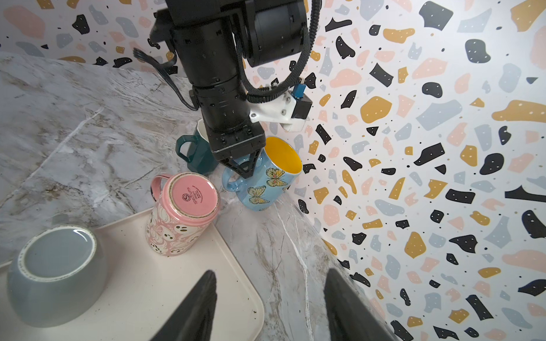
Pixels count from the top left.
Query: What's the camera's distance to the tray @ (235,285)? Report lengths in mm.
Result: 368
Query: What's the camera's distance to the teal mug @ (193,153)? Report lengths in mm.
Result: 424
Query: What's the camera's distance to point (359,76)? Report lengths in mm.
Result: 478
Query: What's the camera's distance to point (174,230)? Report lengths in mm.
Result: 278
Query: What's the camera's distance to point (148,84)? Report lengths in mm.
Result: 568
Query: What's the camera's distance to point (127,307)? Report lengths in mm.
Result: 271
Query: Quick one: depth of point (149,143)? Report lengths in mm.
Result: 448
